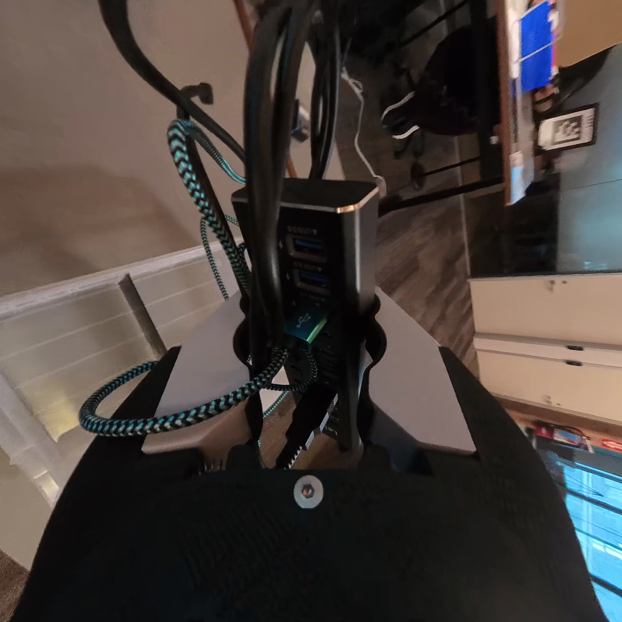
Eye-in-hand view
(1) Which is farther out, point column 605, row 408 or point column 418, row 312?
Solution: point column 605, row 408
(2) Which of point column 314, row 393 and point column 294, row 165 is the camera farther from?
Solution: point column 294, row 165
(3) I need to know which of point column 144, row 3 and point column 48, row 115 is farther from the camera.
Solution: point column 144, row 3
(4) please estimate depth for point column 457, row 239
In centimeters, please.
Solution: 335.0
